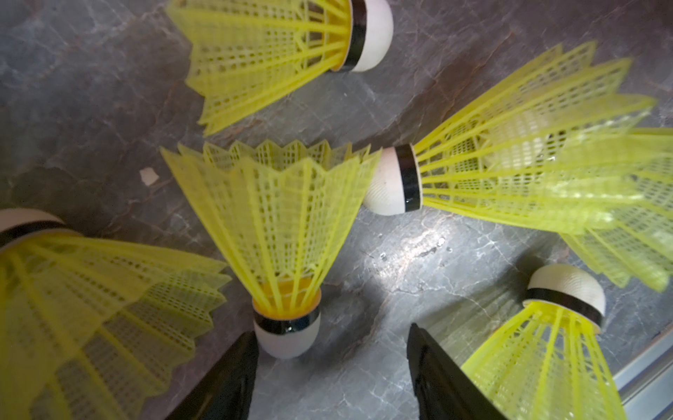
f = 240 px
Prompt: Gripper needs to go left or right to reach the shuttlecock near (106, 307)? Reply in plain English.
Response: Horizontally, the shuttlecock near (106, 307) is offset from the gripper to the left.

